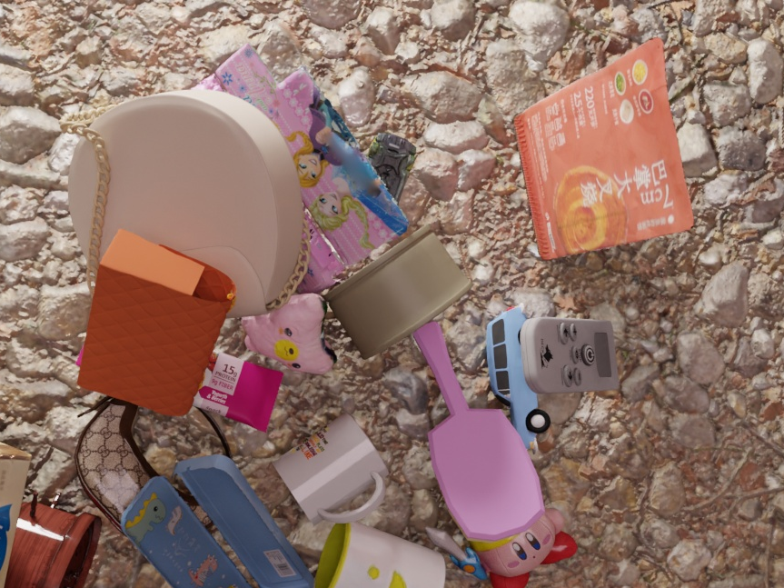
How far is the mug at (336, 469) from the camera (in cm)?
81.1
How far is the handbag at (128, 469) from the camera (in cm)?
82.0
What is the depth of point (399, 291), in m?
0.770
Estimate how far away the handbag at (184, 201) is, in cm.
75.5
